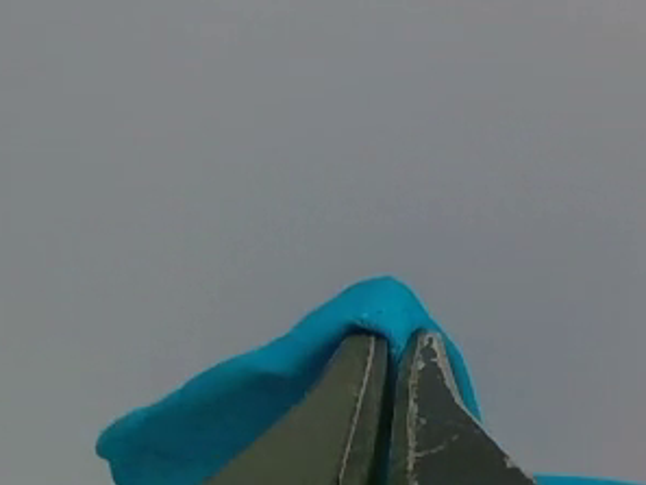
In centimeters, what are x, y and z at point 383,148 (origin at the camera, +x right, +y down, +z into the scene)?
(2.9, -4.5, 40.2)

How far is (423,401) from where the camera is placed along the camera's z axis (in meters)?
0.105

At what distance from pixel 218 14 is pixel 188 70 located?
0.031 metres

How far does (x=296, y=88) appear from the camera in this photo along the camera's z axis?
38.4 centimetres

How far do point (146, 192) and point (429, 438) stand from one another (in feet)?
1.127

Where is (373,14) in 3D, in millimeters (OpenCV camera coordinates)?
(22, -98, 360)

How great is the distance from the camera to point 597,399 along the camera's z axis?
1.668 feet

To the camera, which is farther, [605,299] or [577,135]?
[605,299]

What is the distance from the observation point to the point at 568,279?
45.0cm

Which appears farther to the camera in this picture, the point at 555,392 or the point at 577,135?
the point at 555,392

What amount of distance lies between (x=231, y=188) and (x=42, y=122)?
88 millimetres

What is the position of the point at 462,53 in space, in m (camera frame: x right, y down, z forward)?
(0.062, -0.084, 0.370)

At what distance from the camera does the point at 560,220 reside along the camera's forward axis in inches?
16.79

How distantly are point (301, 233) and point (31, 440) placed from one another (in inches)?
8.67

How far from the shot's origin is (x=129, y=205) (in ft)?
1.396

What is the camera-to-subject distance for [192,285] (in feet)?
1.495

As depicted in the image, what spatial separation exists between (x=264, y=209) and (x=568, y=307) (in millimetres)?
177

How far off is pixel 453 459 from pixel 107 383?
1.434 feet

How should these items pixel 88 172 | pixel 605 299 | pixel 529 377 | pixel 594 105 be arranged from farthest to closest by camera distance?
pixel 529 377 > pixel 605 299 > pixel 88 172 > pixel 594 105

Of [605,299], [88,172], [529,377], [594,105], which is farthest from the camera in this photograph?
[529,377]

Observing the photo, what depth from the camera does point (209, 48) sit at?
0.374 metres

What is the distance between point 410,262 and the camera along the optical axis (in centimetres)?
44.4

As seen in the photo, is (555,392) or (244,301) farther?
(555,392)
